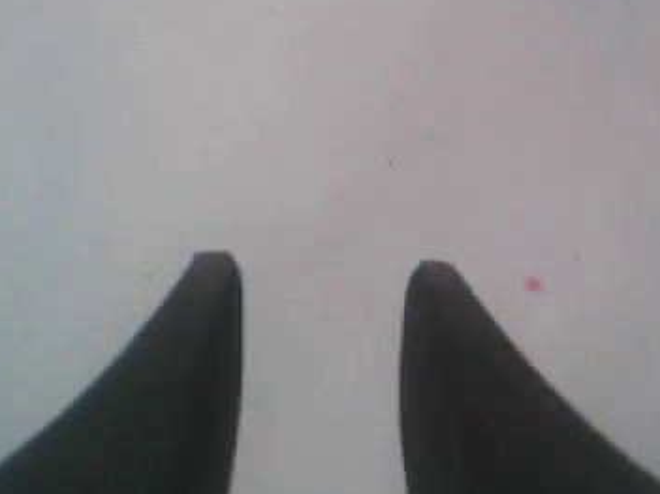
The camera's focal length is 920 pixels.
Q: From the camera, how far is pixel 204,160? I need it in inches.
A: It's about 10.7 inches away.
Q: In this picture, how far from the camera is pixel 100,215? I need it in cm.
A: The camera is 26.4 centimeters from pixel 100,215.
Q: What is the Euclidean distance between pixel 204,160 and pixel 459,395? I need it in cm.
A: I get 18.6 centimeters.
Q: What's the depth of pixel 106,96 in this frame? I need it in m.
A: Estimated at 0.258 meters.
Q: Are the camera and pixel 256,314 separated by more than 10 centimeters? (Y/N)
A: Y
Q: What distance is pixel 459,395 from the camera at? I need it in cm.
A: Estimated at 9.7 centimeters.
